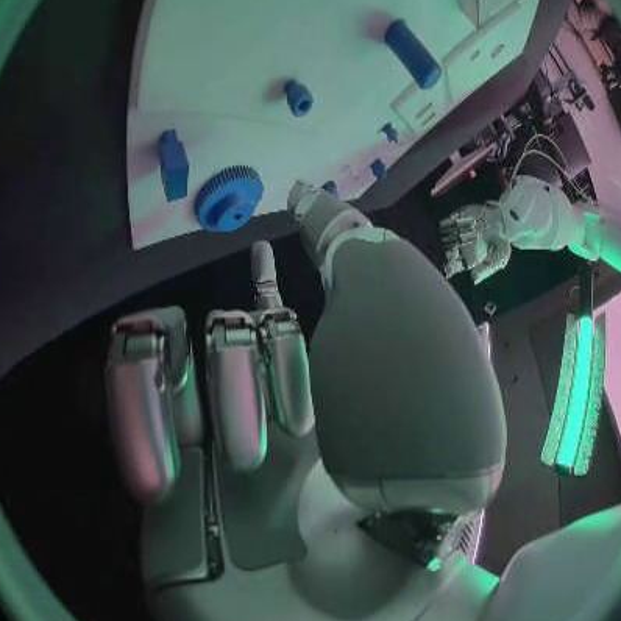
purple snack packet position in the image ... Not in view.
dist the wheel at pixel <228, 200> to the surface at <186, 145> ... 0.050 m.
